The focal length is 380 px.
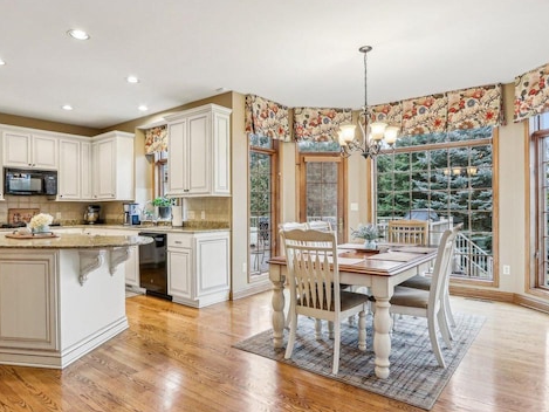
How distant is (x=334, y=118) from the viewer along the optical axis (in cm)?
548

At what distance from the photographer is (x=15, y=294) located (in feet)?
8.71

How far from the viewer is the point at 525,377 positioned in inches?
102

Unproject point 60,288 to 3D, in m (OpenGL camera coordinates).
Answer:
(-1.52, -0.58, -2.62)

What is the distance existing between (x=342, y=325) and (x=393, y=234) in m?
1.31

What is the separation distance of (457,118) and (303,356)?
137 inches

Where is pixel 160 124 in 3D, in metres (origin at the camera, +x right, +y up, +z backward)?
(-1.68, 1.20, -5.54)

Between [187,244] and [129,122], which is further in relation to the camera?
[129,122]

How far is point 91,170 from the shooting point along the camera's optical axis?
609cm

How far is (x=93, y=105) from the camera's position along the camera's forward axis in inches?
201

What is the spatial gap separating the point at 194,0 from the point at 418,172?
3.73 m

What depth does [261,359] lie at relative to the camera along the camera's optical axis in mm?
2822

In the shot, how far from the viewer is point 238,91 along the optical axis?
4.62 meters

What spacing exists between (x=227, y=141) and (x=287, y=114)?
1185 mm

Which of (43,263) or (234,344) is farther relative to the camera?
(234,344)

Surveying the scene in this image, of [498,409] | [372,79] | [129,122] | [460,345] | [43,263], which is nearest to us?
[498,409]

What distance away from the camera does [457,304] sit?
437 cm

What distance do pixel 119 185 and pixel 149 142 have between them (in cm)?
82

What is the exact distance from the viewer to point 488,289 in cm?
465

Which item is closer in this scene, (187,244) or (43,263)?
(43,263)

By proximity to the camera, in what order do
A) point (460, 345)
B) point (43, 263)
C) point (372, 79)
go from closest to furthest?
point (43, 263)
point (460, 345)
point (372, 79)

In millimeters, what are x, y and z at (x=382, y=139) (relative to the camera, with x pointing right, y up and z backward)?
(958, 593, -3458)

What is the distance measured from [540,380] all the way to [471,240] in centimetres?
259
